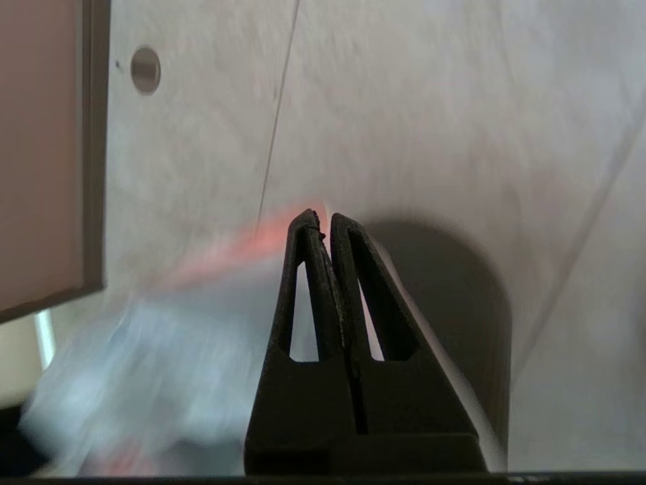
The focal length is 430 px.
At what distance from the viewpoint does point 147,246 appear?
626 mm

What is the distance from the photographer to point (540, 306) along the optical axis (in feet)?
1.185

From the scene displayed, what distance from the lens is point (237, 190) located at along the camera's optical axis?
512 mm

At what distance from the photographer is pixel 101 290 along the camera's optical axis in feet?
2.385

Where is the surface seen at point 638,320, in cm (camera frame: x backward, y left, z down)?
(-32.9, -23.0, 5.8)

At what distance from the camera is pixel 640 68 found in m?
0.292

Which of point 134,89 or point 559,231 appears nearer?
point 559,231

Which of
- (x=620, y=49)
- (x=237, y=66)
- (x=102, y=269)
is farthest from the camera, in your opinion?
(x=102, y=269)

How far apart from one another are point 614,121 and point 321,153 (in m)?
0.241

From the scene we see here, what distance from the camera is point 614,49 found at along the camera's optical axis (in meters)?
0.297

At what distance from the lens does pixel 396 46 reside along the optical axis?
1.240 ft

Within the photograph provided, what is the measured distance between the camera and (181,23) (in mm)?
517

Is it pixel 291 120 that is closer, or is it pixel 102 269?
pixel 291 120

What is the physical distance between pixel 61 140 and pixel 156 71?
16.9 cm

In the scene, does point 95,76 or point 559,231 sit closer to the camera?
point 559,231

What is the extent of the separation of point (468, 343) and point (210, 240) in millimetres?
331

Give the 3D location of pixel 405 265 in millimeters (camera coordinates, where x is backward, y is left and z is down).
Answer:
(-415, -77, 21)

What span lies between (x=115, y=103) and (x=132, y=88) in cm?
4.7

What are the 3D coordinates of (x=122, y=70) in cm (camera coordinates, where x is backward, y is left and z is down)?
(-58.0, 28.0, -23.9)

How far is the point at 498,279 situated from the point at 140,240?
0.495 meters

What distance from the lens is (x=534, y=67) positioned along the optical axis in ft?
1.063

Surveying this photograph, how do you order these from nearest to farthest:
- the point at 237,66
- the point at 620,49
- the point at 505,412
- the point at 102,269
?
the point at 620,49, the point at 505,412, the point at 237,66, the point at 102,269

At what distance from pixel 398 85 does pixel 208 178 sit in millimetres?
264
